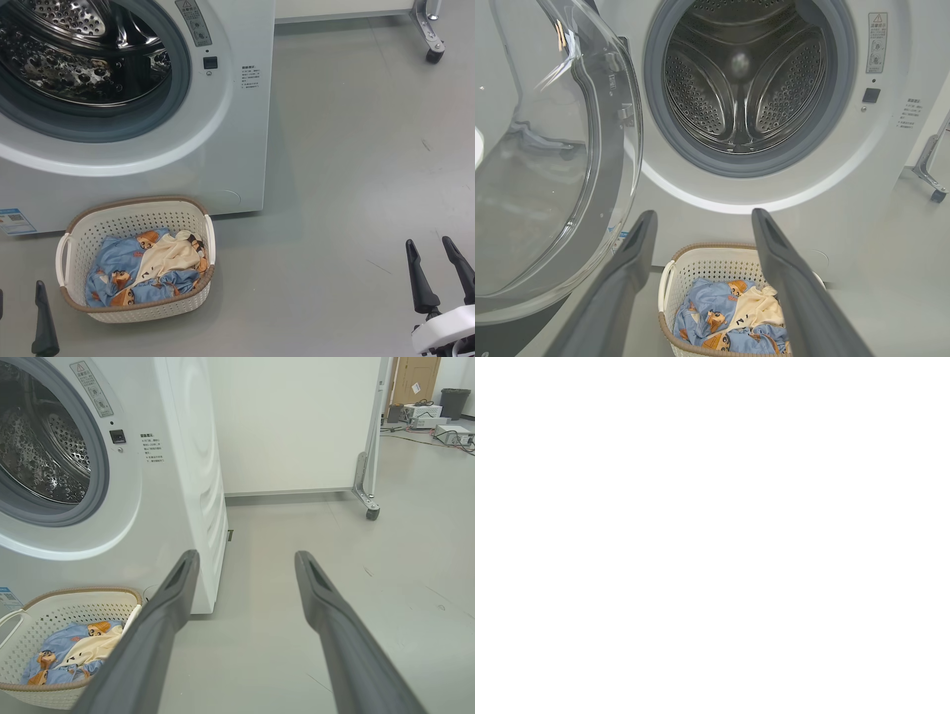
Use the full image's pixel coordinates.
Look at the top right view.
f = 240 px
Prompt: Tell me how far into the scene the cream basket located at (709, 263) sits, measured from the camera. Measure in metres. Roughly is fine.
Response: 0.50 m

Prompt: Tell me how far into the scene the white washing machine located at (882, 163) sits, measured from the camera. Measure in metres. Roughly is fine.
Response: 0.40 m

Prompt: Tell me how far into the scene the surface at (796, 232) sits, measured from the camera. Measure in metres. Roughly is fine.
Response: 0.49 m

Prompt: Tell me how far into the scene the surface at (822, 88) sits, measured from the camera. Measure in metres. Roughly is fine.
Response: 0.38 m

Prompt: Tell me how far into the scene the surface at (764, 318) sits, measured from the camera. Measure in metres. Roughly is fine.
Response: 0.44 m

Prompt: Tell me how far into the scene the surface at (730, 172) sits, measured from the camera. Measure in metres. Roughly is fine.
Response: 0.45 m

